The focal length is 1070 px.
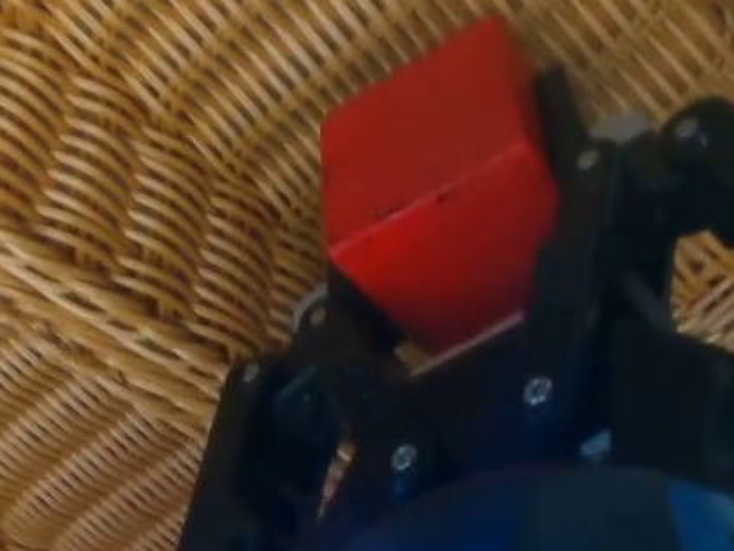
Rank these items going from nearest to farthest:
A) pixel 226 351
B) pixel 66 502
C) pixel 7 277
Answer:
pixel 7 277 → pixel 226 351 → pixel 66 502

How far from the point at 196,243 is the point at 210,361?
0.034 m

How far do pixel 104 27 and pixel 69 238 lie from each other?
2.25 inches

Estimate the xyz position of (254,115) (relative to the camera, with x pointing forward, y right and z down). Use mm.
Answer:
(298, -31, -44)

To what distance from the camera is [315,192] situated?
0.313 meters

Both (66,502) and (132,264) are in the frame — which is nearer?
(132,264)

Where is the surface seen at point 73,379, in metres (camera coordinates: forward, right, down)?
(0.367, -0.102, 0.036)

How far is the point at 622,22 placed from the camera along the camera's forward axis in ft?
0.921

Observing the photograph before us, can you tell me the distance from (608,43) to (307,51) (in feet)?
0.257

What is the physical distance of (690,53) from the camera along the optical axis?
0.287 m

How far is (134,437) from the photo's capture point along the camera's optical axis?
38.5 centimetres

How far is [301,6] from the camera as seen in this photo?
279 mm

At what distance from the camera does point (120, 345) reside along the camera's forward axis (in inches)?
11.21

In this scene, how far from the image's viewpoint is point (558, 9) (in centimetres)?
27.9

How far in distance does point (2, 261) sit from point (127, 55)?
0.215 ft

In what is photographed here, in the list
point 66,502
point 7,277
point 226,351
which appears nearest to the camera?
point 7,277

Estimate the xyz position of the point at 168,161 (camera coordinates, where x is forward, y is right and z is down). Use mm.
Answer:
(297, -55, -32)

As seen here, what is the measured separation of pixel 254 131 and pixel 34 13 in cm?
6.5

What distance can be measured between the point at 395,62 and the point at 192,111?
58mm

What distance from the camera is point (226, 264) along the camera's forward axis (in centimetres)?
30.0

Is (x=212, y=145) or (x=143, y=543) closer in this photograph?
(x=212, y=145)

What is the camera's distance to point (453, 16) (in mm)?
280

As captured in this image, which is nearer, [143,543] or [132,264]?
[132,264]
